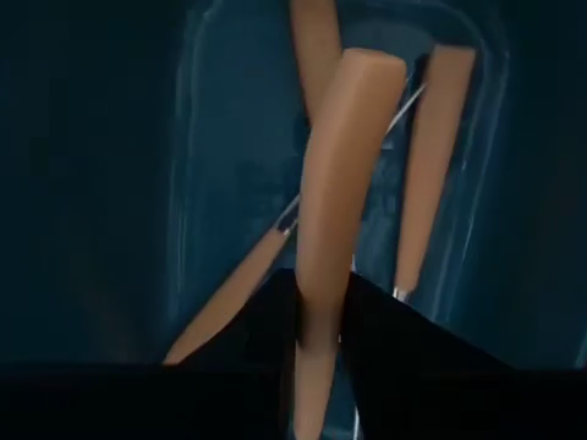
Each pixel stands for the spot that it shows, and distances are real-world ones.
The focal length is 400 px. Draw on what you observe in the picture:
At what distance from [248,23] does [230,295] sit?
0.438ft

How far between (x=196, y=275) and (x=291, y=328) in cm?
14.3

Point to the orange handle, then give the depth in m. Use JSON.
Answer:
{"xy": [323, 249], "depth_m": 0.082}

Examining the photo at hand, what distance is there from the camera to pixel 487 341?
16.6 cm

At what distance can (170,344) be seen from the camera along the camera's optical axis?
213 mm

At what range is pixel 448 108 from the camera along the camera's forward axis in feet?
0.588

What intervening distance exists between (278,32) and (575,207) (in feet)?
0.459

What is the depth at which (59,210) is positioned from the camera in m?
0.134

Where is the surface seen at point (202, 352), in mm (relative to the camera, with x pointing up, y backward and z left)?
(-21, -62, 15)

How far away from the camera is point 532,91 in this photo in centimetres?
15.4

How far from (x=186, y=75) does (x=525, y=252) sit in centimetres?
16.6

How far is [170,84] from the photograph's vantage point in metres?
0.188

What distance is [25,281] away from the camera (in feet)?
0.406

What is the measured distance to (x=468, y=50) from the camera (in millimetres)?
174

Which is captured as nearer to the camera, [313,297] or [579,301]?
[313,297]

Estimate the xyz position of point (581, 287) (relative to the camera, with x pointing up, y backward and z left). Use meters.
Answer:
(-0.021, -0.121, -0.088)

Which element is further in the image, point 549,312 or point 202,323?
point 202,323

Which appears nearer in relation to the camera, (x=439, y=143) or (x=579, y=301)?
(x=579, y=301)
